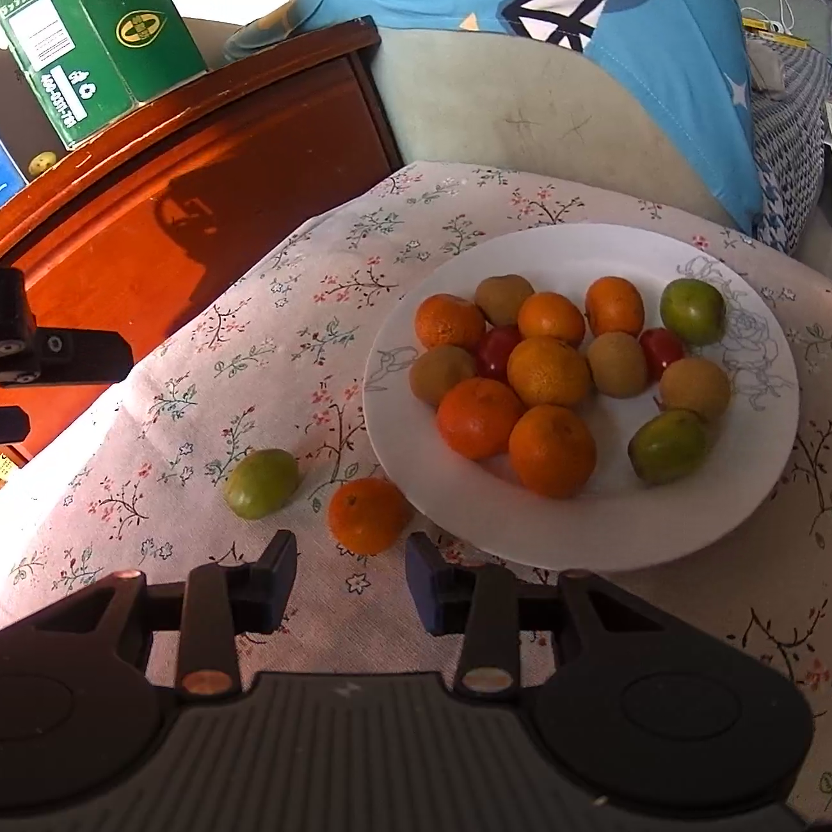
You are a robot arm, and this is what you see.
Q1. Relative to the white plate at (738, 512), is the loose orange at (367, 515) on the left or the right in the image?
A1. Left

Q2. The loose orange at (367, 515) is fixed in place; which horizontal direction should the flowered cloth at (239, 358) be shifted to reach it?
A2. Right

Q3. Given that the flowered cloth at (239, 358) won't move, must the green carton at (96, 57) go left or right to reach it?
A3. Right

